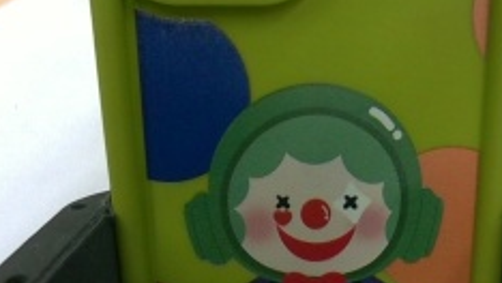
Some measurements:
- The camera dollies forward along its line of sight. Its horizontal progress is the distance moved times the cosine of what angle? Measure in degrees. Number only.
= 45
